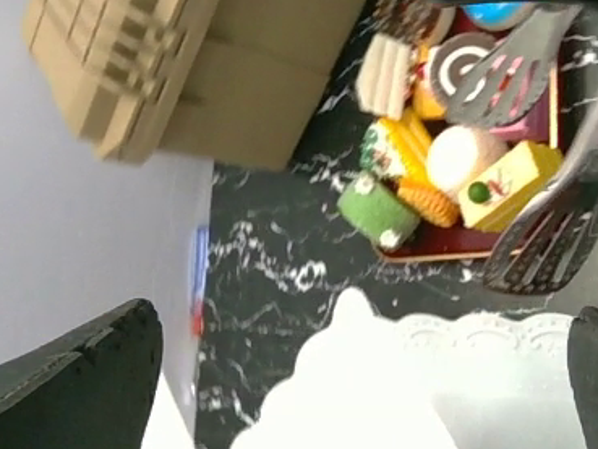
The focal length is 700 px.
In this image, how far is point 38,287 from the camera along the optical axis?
2.336 feet

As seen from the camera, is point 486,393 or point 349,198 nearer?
point 486,393

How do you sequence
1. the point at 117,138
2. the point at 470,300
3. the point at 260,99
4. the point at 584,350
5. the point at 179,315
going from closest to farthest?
1. the point at 584,350
2. the point at 470,300
3. the point at 117,138
4. the point at 260,99
5. the point at 179,315

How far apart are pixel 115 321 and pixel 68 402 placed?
24mm

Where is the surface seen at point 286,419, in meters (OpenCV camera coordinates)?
(-0.007, 0.114, 0.414)

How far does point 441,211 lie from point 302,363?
155 mm

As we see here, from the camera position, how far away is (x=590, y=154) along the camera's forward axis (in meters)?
0.252

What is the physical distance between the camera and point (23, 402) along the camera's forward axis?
0.313 ft

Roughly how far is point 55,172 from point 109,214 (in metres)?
0.067

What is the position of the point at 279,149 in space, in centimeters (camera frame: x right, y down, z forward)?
(-1.6, -6.9, 66.1)

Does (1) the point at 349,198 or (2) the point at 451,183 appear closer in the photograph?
(2) the point at 451,183

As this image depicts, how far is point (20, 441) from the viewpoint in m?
0.095

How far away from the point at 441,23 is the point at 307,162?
19.6cm

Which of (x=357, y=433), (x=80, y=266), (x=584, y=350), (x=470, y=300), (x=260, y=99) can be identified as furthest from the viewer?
(x=80, y=266)

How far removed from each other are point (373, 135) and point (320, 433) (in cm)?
22.7

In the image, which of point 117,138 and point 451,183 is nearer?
point 451,183

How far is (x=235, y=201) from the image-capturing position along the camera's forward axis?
0.757 metres

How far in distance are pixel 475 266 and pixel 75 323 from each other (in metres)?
0.426

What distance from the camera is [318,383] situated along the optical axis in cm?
40.2

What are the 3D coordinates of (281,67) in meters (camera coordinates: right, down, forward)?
(-0.013, -0.134, 0.606)

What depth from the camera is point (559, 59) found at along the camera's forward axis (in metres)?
0.462

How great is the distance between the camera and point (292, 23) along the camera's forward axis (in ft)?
1.930

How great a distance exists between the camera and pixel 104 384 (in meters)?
0.122
